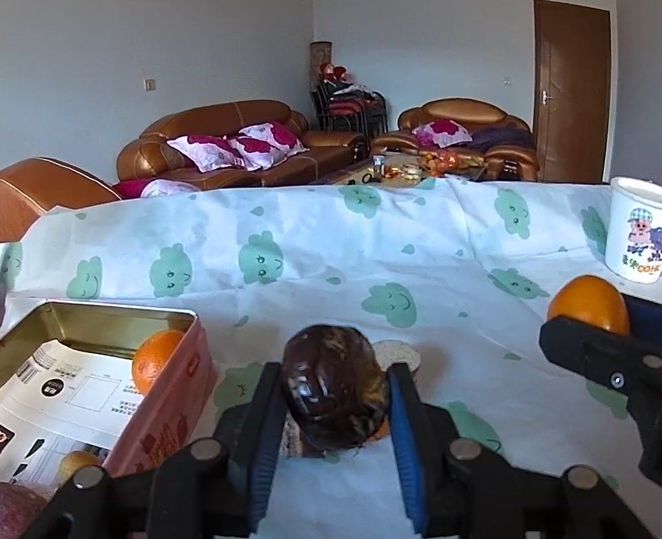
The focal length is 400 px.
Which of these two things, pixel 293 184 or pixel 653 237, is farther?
pixel 293 184

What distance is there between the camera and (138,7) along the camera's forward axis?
2.204 meters

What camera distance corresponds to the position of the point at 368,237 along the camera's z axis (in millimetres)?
406

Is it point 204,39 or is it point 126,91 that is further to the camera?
point 204,39

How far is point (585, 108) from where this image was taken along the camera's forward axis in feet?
11.188

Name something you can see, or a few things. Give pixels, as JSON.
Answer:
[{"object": "small orange", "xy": [154, 362]}, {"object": "small yellowish fruit", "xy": [77, 464]}]

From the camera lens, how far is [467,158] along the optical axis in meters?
2.438

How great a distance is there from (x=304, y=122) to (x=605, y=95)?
10.905ft

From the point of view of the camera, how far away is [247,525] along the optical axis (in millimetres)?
65

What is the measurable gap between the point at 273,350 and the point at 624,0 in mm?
4779

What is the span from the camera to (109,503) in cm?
6.0

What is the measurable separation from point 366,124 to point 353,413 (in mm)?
4199

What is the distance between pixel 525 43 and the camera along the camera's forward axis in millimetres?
3396

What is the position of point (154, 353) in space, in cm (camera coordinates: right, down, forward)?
(-10.3, 4.9, 21.2)

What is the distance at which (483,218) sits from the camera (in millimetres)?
417

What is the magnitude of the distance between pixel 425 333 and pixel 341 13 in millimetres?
4897

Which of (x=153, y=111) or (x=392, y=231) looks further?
(x=153, y=111)

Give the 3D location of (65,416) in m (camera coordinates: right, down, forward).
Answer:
(-0.175, 0.096, 0.205)
